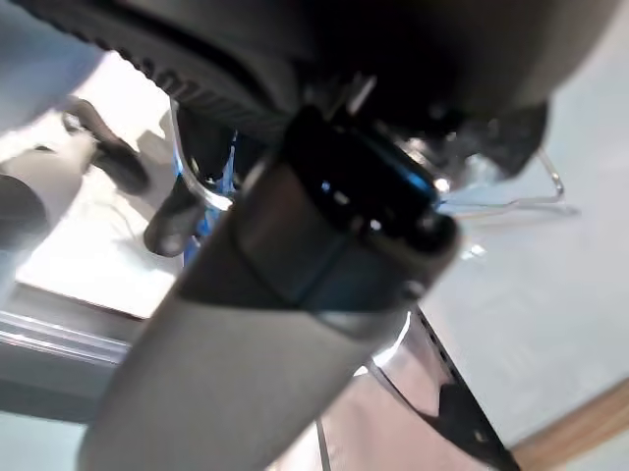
the spot at pixel (398, 409) z-depth (centimeters) = 59
Euclidean distance the spot at pixel (127, 209) to the spot at pixel (145, 204) (centimeters) = 4
the spot at pixel (99, 173) range from camera (centimeters) = 53
the spot at pixel (140, 190) to the spot at pixel (99, 173) dist (centimeters) = 7
